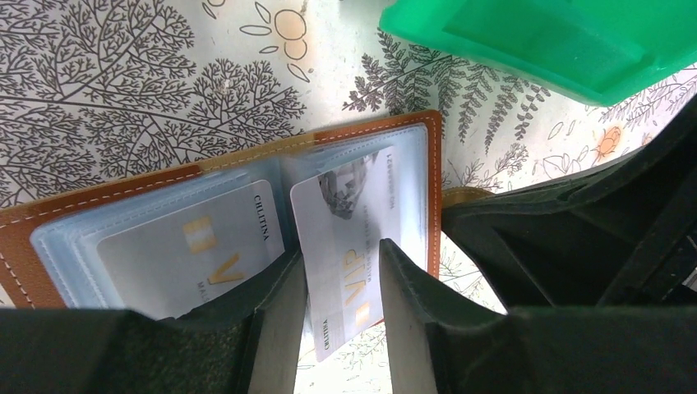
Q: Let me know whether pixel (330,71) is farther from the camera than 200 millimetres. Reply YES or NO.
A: NO
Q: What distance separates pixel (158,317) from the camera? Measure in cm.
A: 11.3 centimetres
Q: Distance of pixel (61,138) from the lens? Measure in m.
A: 0.104 metres
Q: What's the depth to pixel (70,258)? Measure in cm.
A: 9.8 centimetres
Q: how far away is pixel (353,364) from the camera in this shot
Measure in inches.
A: 7.6 inches
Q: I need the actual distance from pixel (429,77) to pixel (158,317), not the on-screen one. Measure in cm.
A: 13.6 centimetres
